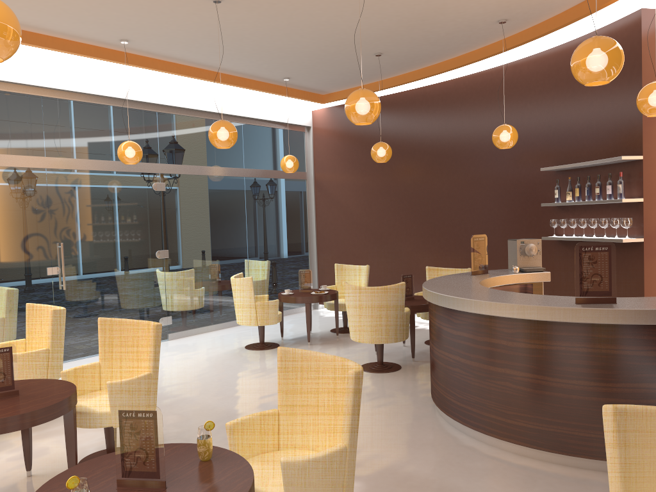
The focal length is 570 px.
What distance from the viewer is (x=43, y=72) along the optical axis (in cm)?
704

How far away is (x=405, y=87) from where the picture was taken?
9.46m

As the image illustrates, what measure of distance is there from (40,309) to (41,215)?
79.5 inches

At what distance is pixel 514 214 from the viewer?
791cm

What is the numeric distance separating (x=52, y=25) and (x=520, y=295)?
18.8 feet

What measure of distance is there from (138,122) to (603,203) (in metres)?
6.18

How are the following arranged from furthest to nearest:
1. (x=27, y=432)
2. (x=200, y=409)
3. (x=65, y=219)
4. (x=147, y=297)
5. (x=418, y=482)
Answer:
1. (x=147, y=297)
2. (x=65, y=219)
3. (x=200, y=409)
4. (x=27, y=432)
5. (x=418, y=482)

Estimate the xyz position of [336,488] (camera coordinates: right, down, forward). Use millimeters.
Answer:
(40, 1119, 2621)

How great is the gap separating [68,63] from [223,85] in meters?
2.32

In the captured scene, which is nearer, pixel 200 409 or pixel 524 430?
pixel 524 430

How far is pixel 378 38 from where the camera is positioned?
7.23m

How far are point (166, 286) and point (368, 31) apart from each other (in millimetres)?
4608

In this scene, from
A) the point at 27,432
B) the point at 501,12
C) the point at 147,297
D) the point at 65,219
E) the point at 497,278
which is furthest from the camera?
the point at 147,297

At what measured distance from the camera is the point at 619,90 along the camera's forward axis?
6.25 metres

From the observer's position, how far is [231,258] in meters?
9.42

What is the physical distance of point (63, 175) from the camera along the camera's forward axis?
7328mm

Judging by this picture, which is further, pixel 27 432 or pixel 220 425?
pixel 220 425

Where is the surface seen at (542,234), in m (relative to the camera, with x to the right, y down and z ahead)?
(2.83, -0.15, 7.51)

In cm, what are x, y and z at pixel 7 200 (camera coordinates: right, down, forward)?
(-385, -54, 682)

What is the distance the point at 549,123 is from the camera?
7309 mm

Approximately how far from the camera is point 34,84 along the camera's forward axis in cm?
696

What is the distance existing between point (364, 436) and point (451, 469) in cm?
84

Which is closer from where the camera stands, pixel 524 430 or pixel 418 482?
pixel 418 482
